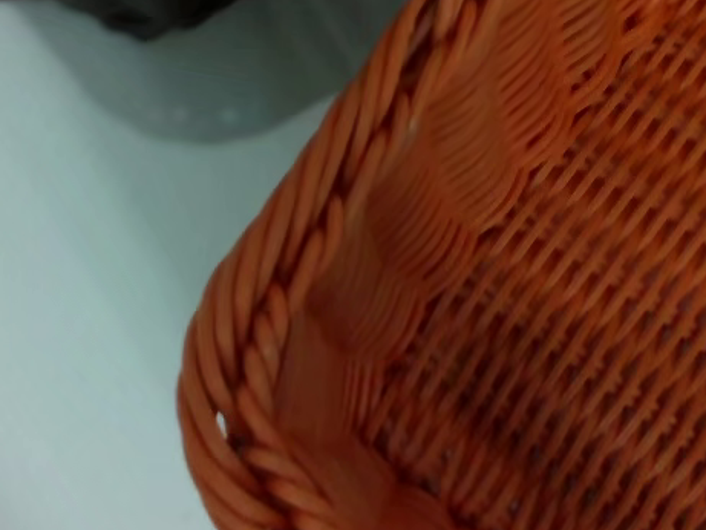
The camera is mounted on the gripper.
camera-to-surface at (307, 66) distance: 24.6 cm.
range the surface at (307, 66) to the surface at (262, 11): 1.9 cm.
the surface at (158, 369) → the surface at (333, 11) length: 10.5 cm.
distance camera to the surface at (158, 369): 22.8 cm.
sensor-to-surface at (262, 11) distance: 24.5 cm.
camera depth of the surface at (43, 391): 22.4 cm.
